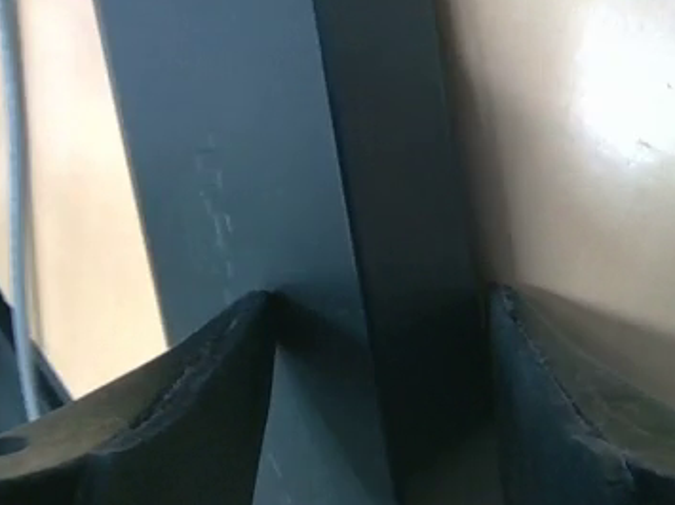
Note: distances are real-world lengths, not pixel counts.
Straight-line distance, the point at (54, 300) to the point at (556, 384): 11 inches.
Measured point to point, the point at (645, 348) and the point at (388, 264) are 2 inches apart.
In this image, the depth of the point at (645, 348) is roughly 5 inches.
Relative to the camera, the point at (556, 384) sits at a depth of 4 inches.
